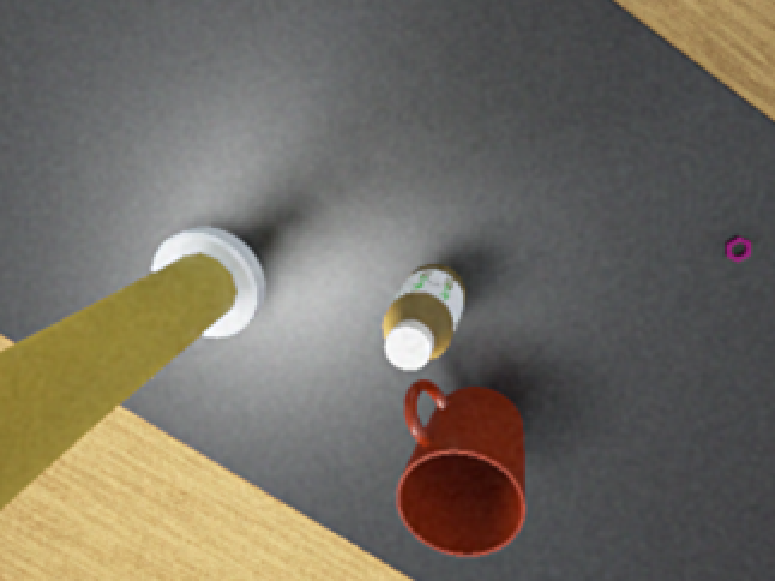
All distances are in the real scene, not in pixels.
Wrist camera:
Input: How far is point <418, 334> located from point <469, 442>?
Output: 93 mm
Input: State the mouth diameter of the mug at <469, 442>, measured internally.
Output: 91 mm
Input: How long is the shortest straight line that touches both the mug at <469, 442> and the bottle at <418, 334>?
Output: 30 mm
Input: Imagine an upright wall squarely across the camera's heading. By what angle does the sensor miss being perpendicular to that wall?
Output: 24 deg
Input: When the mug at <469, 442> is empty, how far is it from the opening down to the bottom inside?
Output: 106 mm
